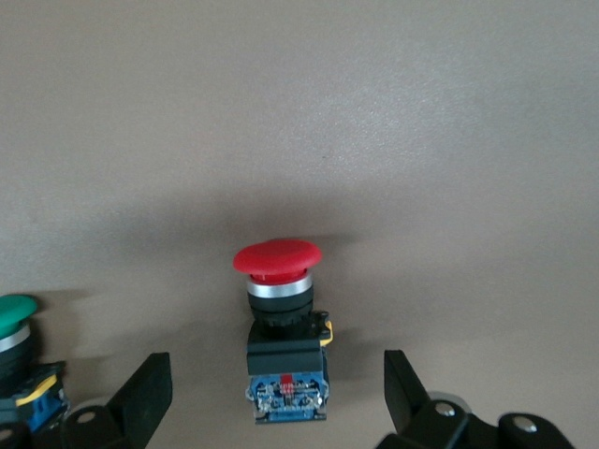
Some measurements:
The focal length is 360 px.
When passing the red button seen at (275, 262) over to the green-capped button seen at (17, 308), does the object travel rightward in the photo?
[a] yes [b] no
[b] no

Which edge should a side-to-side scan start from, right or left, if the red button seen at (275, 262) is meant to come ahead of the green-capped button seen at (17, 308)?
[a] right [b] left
[a] right

